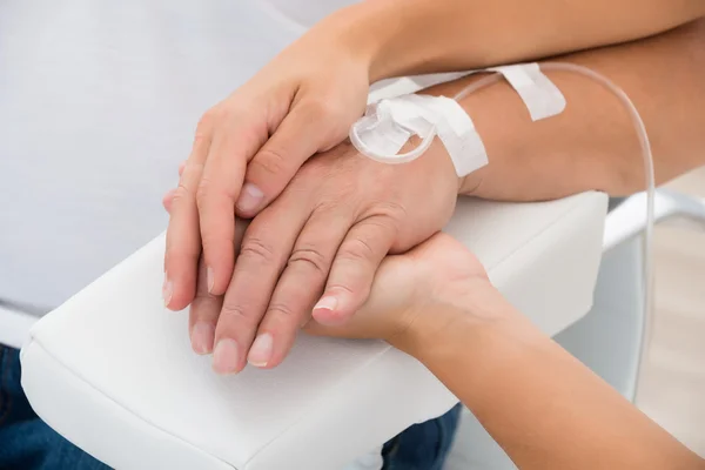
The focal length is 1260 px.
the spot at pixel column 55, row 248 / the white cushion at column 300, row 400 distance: 34.7 cm
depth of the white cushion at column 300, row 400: 72.5 cm
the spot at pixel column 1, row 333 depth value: 96.7 cm
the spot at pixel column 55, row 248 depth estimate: 99.3 cm
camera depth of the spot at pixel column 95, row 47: 106.3 cm
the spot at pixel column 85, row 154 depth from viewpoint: 102.0 cm
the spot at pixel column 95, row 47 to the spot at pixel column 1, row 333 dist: 25.8 cm
